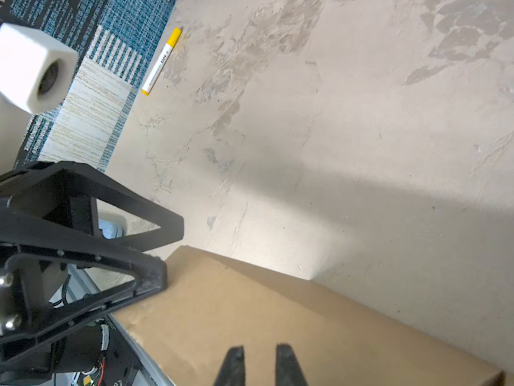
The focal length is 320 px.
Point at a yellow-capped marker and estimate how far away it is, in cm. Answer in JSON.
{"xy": [177, 30], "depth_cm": 63.4}
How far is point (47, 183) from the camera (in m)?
0.18
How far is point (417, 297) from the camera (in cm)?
24.3
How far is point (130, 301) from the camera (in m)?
0.16
